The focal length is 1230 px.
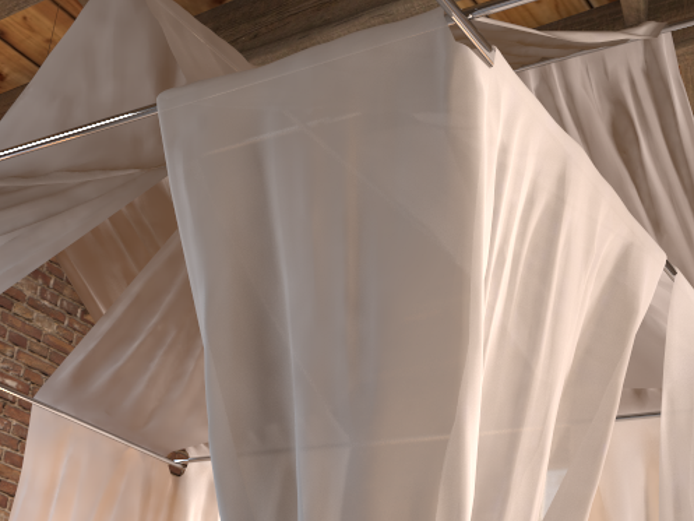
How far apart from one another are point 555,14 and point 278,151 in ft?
7.70

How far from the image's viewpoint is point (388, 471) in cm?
174

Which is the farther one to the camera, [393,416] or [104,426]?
[104,426]

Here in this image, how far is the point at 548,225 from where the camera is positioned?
7.09ft

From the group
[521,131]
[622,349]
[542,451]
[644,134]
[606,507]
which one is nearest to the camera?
[542,451]

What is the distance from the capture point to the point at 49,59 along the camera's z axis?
9.66 feet

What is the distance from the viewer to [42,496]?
3.99 metres

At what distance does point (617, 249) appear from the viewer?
2448mm

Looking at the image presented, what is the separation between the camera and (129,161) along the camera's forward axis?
11.2 feet

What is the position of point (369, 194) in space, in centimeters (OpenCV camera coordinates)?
(3, -10, 198)

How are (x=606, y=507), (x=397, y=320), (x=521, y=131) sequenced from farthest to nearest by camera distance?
(x=606, y=507) > (x=521, y=131) > (x=397, y=320)

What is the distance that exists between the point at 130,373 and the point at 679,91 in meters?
2.01

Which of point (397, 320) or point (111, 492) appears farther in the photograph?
point (111, 492)

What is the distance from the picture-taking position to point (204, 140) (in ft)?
7.37

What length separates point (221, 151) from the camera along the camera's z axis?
7.26 feet

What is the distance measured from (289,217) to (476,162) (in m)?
0.34

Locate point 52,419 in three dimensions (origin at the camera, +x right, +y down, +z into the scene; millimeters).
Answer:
(-965, 522, 4078)

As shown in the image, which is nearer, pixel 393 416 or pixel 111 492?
pixel 393 416

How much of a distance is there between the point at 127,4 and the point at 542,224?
1.29 m

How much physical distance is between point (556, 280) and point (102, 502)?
2.52m

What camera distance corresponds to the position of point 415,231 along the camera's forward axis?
6.22 feet

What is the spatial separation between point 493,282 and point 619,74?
1140mm

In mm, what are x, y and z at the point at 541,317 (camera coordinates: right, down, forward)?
(326, 95, 2076)
